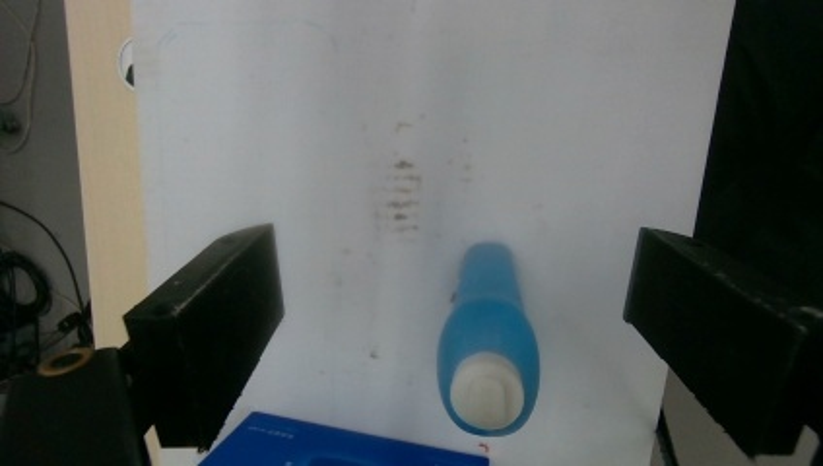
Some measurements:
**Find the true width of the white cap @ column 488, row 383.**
3.1 cm

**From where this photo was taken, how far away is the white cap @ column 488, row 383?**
18.0 cm

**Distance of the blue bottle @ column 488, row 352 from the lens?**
19.0 cm

